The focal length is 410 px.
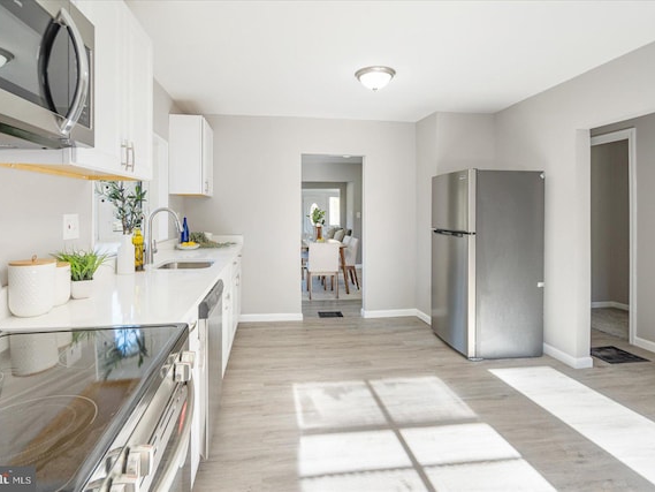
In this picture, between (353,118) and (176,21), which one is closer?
(176,21)

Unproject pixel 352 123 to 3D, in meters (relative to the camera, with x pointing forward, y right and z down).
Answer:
(4.81, 0.30, -1.44)

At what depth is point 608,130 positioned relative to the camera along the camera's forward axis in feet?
14.1

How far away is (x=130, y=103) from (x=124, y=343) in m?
1.19

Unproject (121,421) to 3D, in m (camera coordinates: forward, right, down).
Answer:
(0.71, -0.36, 0.31)

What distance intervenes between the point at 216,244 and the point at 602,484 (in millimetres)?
3355

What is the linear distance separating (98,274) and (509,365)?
3122mm

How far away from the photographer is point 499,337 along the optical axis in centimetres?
358

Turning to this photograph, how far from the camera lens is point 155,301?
1657 mm

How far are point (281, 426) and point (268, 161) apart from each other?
3.09 m

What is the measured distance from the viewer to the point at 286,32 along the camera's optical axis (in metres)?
2.56

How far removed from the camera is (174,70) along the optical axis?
3227 millimetres

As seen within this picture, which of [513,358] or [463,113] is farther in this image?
[463,113]

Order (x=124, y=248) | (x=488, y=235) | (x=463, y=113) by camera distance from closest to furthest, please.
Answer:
1. (x=124, y=248)
2. (x=488, y=235)
3. (x=463, y=113)

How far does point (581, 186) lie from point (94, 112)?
3464 mm

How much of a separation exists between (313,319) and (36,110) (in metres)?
4.08

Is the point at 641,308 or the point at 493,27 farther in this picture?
the point at 641,308

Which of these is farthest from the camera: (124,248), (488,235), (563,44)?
(488,235)

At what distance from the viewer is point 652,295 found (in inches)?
149

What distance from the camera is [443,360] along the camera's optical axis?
11.6 feet

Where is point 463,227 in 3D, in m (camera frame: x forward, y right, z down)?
(3.56, 1.18, -0.16)

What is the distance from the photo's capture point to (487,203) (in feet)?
11.4

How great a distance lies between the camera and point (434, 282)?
13.7ft
